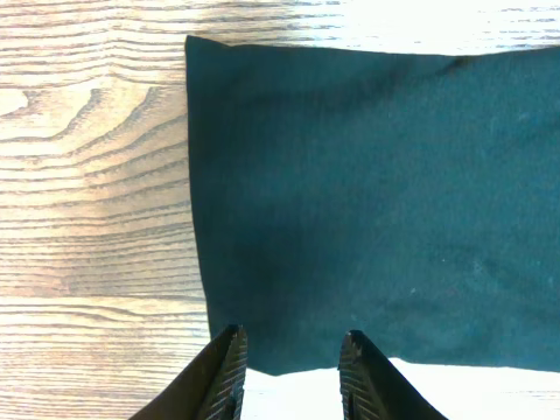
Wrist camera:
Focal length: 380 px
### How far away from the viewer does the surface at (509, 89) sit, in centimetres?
roughly 18 cm

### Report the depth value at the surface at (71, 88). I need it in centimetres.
roughly 20 cm

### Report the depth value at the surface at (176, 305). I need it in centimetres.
roughly 23 cm

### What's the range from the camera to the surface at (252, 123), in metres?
roughly 0.19 m

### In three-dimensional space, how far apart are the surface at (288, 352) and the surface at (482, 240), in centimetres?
roughly 13 cm

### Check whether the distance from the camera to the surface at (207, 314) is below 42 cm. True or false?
true

